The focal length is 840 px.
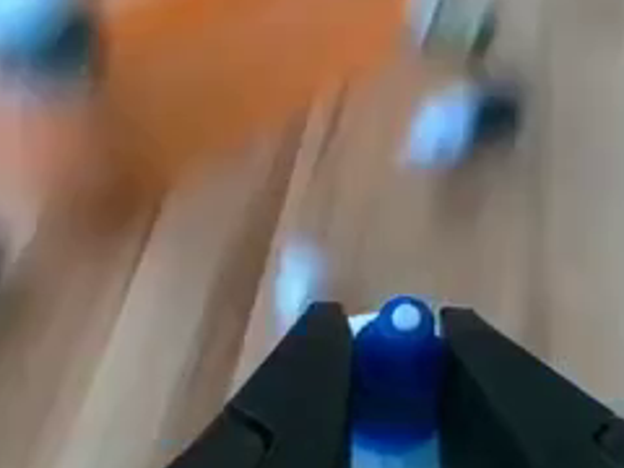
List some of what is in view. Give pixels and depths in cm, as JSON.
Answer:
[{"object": "cap", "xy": [399, 331], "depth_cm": 10.0}]

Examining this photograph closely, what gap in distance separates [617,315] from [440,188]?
0.265 feet

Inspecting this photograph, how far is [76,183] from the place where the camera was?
33.1 centimetres

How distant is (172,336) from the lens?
28.7cm

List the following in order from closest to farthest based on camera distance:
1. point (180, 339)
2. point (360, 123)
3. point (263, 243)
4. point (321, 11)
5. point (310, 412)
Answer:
point (310, 412) → point (180, 339) → point (263, 243) → point (360, 123) → point (321, 11)

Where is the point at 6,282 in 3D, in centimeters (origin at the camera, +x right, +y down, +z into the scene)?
(-10.8, 1.7, 30.2)

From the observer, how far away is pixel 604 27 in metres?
0.38

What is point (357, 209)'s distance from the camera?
31.9 cm

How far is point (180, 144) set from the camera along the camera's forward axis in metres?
0.34

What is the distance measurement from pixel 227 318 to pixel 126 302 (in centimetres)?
3.6

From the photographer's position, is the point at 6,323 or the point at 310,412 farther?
the point at 6,323

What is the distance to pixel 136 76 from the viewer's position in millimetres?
370

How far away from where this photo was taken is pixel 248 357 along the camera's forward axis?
0.28 m

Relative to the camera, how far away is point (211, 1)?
0.40 meters

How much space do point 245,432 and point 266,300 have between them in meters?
0.22

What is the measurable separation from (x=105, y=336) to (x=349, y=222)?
9.7cm

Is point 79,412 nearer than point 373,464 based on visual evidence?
No

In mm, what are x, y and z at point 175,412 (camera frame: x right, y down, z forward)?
(-43, 56, 269)
